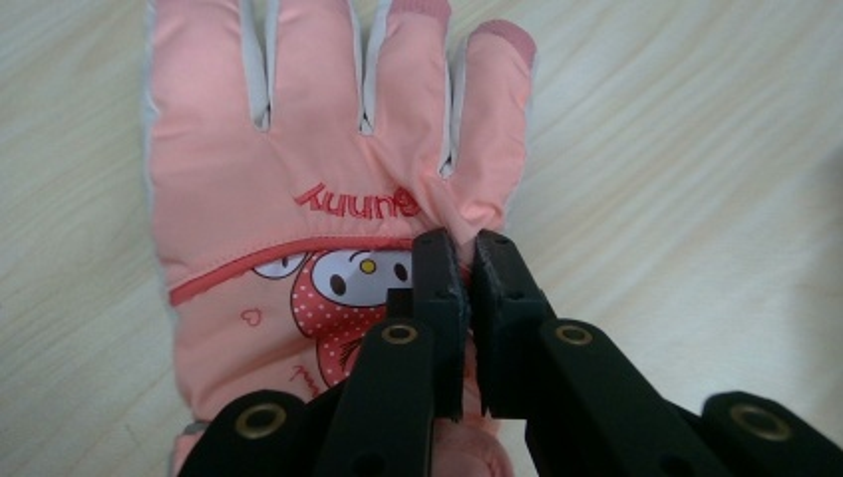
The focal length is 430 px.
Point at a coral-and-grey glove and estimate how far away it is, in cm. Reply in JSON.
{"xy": [321, 158], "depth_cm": 13.7}
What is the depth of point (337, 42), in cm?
15.6
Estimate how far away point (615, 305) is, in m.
0.15
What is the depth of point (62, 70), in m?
0.17
